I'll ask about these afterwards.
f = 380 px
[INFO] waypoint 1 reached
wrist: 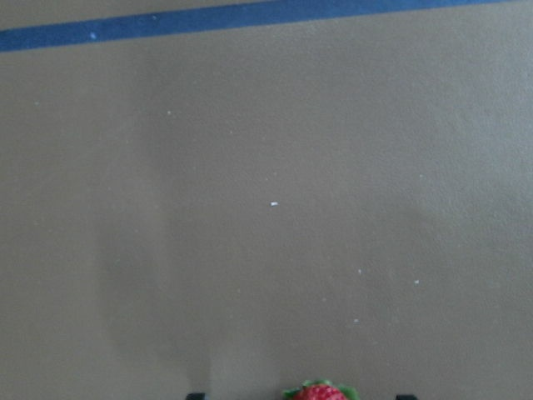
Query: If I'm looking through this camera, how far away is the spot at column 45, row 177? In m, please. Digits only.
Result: 0.173
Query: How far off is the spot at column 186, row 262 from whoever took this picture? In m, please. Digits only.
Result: 0.170
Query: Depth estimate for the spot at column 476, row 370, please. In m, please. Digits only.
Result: 0.163
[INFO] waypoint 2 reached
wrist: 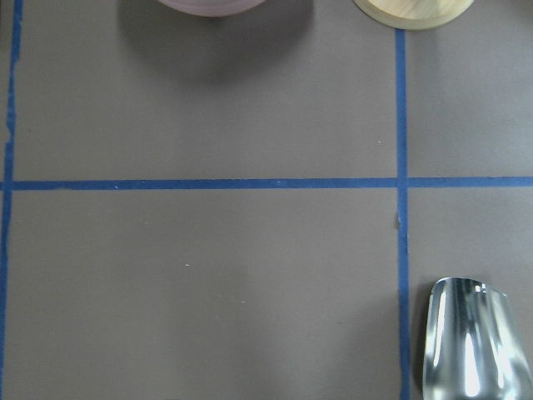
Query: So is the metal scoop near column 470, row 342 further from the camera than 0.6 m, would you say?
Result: nope
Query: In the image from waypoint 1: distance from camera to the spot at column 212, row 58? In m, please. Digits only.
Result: 0.169
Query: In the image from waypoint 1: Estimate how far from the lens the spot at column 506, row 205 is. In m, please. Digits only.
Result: 0.162
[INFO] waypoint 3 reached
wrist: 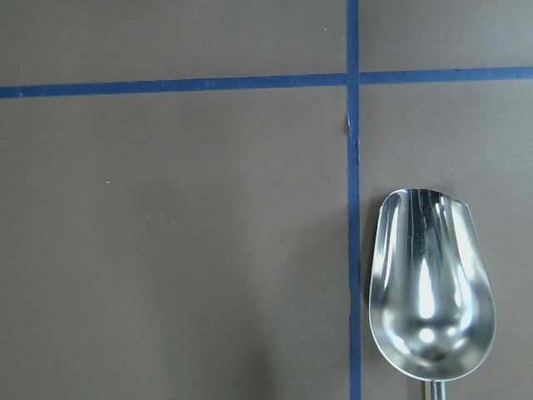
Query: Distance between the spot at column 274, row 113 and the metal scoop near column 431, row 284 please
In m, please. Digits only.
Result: 0.199
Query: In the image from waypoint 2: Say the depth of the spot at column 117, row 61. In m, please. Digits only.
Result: 0.414
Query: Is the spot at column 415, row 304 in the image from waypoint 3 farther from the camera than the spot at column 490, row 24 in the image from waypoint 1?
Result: yep
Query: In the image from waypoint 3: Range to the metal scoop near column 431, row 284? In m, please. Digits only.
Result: 0.327
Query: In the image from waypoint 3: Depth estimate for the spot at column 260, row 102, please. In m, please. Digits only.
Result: 0.333
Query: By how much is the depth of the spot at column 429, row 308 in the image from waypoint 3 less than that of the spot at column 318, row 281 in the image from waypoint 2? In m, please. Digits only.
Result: 0.062
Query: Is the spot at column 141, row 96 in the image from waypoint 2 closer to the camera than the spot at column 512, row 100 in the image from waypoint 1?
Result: nope
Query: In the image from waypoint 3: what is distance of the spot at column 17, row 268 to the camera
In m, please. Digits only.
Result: 0.353
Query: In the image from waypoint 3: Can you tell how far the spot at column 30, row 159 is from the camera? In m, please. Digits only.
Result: 0.343
